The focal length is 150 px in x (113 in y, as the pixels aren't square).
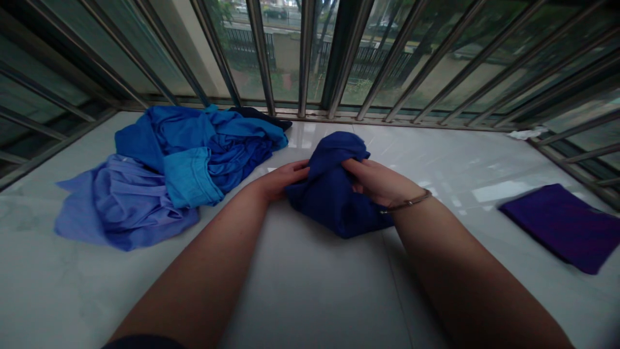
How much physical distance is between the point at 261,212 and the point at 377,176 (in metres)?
0.21

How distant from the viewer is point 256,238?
0.26 meters

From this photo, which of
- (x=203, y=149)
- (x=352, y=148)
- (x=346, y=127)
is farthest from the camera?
(x=346, y=127)

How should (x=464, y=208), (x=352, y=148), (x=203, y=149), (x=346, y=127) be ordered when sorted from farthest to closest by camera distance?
(x=464, y=208), (x=346, y=127), (x=203, y=149), (x=352, y=148)

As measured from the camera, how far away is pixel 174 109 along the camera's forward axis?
0.35m

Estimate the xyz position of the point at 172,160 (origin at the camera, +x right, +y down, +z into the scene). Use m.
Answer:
(-0.240, -0.021, 0.271)

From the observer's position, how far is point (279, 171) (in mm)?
293

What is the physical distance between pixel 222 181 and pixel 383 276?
1.217 ft

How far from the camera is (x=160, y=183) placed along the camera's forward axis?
0.30m

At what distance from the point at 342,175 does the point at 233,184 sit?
23.3cm

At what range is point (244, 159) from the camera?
35.5 cm

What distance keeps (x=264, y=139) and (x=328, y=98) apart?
1.020 feet

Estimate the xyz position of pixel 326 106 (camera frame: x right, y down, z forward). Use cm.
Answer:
(7.2, -29.2, 52.7)

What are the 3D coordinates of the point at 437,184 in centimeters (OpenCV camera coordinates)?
(76.1, 11.2, 86.6)

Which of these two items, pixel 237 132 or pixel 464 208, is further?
pixel 464 208

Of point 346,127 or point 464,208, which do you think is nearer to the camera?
point 346,127

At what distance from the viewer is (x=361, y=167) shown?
23.1 centimetres

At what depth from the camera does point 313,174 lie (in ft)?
0.80

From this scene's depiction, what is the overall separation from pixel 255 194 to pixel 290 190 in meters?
0.06

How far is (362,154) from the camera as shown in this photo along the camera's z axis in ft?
0.88

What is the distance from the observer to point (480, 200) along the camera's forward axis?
0.76 m

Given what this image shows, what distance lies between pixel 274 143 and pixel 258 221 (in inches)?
9.69

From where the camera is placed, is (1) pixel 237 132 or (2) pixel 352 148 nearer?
(2) pixel 352 148
